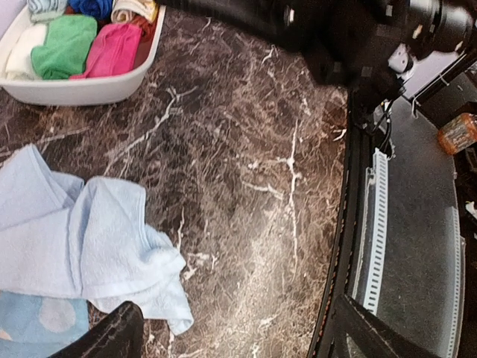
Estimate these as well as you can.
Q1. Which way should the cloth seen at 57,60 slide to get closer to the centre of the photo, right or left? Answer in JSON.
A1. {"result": "right"}

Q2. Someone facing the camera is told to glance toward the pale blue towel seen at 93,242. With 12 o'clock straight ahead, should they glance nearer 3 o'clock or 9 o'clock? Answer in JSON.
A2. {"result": "3 o'clock"}

